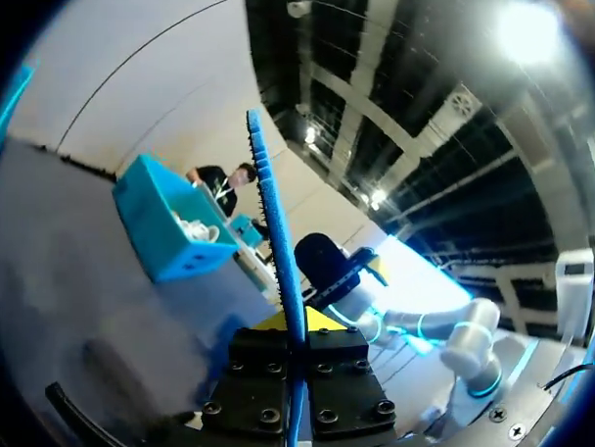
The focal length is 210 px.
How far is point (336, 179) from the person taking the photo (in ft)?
22.690

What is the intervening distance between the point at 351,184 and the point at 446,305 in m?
5.633

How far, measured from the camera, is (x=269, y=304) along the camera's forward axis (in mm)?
969

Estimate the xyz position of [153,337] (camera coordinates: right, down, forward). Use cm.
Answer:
(-25.1, 19.4, 25.2)

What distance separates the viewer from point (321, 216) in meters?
2.481

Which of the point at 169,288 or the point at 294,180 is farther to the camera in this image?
the point at 294,180

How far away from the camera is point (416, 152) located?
3679 mm

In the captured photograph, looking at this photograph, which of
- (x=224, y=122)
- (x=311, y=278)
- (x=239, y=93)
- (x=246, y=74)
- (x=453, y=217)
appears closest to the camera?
(x=311, y=278)

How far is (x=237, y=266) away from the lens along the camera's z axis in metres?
1.002

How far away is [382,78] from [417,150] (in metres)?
1.653

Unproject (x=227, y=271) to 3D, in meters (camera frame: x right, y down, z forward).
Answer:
(-0.299, 0.201, 0.831)

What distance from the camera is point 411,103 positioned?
2964 millimetres

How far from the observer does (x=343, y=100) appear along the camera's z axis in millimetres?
4455

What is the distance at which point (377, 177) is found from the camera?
5383mm

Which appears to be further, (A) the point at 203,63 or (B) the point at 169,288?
(A) the point at 203,63

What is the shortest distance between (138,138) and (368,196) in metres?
6.104

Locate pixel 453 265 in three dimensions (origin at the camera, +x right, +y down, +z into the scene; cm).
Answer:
(466.4, 121.8, 481.4)

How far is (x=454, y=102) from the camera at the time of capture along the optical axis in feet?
6.777

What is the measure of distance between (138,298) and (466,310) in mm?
733

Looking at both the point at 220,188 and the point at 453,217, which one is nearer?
the point at 220,188

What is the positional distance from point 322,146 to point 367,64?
11.129 feet

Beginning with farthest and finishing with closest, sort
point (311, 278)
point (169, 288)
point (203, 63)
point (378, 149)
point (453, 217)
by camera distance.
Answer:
point (378, 149), point (453, 217), point (203, 63), point (169, 288), point (311, 278)

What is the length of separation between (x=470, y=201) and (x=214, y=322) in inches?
192.45
